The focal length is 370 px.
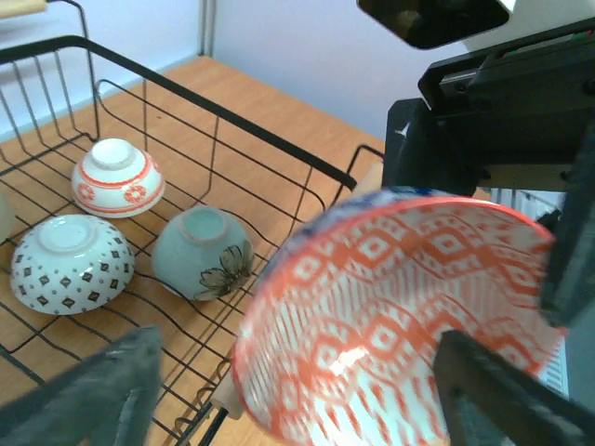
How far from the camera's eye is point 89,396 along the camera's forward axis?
0.06m

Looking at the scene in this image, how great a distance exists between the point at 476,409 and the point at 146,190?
1.461 ft

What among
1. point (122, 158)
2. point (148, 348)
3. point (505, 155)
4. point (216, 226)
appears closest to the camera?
point (148, 348)

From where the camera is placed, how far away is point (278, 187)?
592 mm

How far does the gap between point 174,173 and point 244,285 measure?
0.22 m

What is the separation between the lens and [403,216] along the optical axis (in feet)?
0.41

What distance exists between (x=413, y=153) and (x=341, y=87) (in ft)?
2.18

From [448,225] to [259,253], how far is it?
38.3cm

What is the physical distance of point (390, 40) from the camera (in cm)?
68.2

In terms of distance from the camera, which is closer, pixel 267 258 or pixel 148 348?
pixel 148 348

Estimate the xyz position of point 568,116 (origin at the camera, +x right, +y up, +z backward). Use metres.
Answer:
(0.100, 0.038, -0.131)

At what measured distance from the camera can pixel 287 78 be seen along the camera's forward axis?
823 mm

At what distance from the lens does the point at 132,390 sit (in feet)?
0.26

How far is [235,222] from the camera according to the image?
42.5cm

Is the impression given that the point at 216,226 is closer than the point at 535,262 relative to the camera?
No

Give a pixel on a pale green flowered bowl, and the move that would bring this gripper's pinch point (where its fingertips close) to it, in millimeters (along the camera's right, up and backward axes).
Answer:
[201, 250], offset (-99, 2, -290)

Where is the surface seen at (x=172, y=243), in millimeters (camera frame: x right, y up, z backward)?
(-132, -26, -393)

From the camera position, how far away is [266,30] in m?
0.78
